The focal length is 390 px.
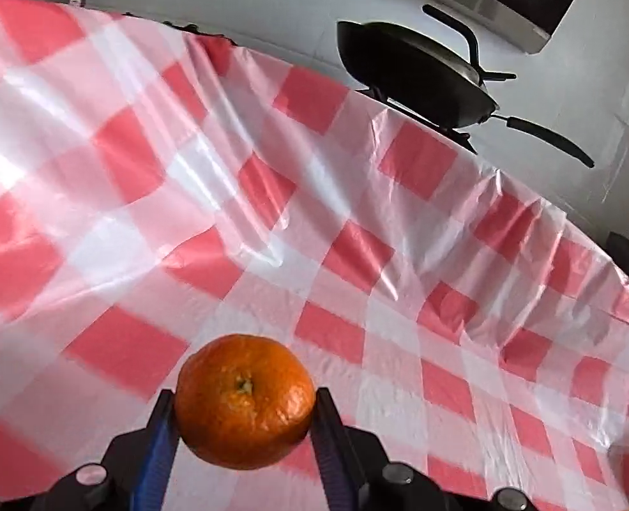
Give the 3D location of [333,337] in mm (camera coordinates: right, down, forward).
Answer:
(16, 63, 302)

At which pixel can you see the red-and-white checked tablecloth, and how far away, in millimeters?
[25, 203], 171 millimeters

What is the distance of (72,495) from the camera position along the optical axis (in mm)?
54

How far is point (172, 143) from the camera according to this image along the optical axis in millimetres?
267

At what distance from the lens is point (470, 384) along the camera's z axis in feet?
1.100

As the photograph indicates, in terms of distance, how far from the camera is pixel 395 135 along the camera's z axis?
1.138 ft

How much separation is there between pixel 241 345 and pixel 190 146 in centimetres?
22.4

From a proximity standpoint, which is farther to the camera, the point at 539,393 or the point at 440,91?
the point at 440,91

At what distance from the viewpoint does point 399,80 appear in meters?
0.568

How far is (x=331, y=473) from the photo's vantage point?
0.085 m

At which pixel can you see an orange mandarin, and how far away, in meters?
(245, 400), 0.095 meters

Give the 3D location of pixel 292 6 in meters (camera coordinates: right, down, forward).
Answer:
(-0.025, -0.611, 0.822)

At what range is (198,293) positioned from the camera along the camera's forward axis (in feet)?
0.902

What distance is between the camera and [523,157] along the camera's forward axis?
2.933ft

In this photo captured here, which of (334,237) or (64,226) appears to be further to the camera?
(334,237)

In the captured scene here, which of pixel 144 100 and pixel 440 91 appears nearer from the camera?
pixel 144 100

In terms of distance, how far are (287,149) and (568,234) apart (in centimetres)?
29.7

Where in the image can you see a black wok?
(414, 68)

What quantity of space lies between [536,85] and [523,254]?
2.349ft

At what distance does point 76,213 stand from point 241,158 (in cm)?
17.5
